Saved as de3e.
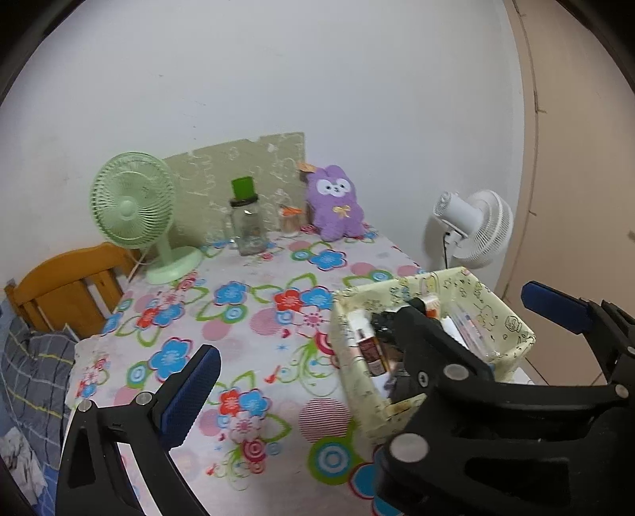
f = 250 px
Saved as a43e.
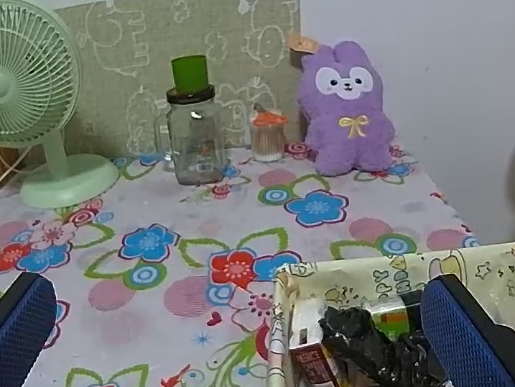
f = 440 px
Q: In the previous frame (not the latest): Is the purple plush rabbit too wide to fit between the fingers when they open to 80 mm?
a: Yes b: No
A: a: Yes
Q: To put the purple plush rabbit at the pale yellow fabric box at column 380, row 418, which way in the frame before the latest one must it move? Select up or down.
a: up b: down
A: b: down
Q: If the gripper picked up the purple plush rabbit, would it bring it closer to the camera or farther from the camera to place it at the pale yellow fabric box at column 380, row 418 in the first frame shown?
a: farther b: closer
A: b: closer
